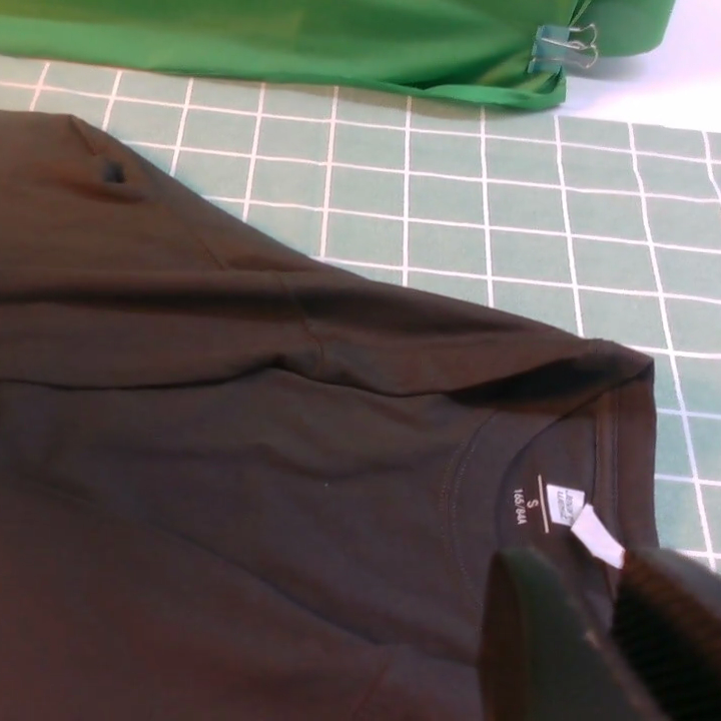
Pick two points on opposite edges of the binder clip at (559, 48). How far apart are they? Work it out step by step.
True span ≈ 4.3 cm
Opposite edges: (532, 49), (596, 48)
Apparent span = √((596 - 532)² + (49 - 48)²) = 64 px
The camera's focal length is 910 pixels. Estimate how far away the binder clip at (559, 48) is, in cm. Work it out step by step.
Depth = focal length · true span / apparent span = 910 · 4.3 / 64 = 61.1 cm
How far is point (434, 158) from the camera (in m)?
0.58
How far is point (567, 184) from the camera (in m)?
0.57
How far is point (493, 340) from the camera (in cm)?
48.9
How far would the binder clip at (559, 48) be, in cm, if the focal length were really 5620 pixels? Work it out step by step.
Depth = focal length · true span / apparent span = 5620 · 4.3 / 64 = 377.6 cm
